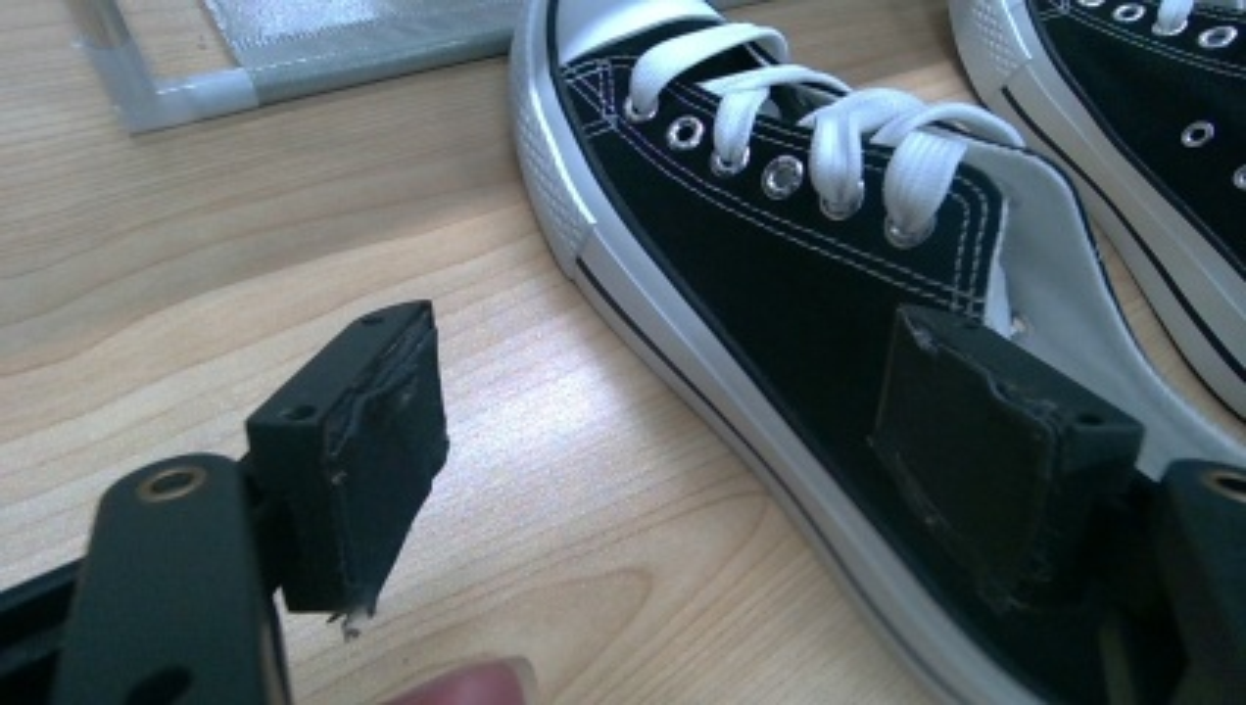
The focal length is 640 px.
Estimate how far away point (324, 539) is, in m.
0.075
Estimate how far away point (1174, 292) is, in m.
0.233
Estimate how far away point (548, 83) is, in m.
0.187
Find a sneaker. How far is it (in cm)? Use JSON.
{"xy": [768, 204], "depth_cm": 15.4}
